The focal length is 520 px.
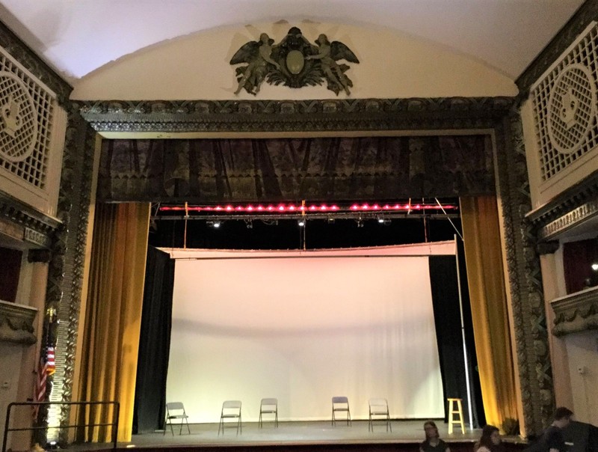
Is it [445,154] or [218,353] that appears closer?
[445,154]

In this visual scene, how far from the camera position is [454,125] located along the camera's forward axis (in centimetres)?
618

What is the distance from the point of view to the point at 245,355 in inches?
360

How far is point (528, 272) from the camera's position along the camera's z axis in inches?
223

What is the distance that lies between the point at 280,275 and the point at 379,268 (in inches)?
70.3

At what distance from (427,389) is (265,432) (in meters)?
3.04

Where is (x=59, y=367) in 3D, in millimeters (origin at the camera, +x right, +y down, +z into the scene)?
(-2524, 1485, 5516)

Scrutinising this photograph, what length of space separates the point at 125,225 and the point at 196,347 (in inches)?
123

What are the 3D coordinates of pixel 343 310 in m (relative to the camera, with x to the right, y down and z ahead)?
(0.79, 1.51, 9.34)

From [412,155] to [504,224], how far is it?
4.31ft

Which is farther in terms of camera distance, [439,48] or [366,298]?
[366,298]

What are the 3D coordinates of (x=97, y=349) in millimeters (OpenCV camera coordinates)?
(-2422, 1487, 6293)

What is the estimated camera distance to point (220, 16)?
599 cm

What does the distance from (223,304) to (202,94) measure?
4.36 metres

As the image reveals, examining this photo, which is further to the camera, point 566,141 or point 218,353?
point 218,353

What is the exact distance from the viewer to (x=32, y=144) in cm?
542

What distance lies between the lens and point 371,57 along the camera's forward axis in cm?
617

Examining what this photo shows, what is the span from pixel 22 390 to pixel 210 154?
127 inches

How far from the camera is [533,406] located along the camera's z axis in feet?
17.8

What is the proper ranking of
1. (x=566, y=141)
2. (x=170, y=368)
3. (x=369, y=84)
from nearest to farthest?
(x=566, y=141) < (x=369, y=84) < (x=170, y=368)

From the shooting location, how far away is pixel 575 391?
205 inches

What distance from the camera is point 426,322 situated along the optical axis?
30.1 ft

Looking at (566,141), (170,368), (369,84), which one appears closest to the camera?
(566,141)
